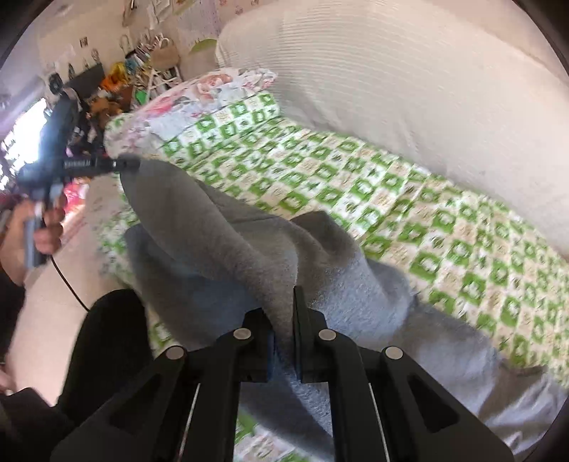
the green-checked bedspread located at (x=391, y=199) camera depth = 0.332 m.
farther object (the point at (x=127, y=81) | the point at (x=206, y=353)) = The point at (x=127, y=81).
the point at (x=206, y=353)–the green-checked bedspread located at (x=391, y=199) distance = 0.353 m.
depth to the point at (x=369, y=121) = 0.438 m.
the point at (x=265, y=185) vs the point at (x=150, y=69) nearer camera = The point at (x=265, y=185).
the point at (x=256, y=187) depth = 0.389 m.
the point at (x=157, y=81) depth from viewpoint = 1.133 m.
